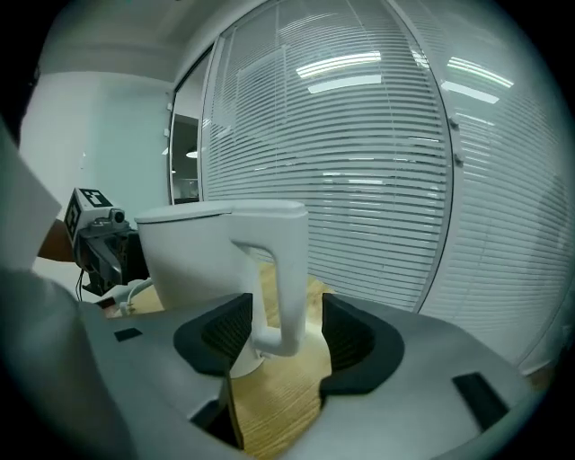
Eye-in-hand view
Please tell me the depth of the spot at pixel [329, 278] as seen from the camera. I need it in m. About 0.453 m
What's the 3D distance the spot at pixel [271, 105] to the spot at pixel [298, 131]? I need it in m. About 0.191 m
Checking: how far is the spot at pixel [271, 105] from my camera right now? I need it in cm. About 43.6 cm
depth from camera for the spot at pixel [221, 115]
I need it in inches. About 22.7 in
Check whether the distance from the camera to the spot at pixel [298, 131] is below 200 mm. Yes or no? No
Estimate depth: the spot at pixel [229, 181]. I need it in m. About 0.626 m
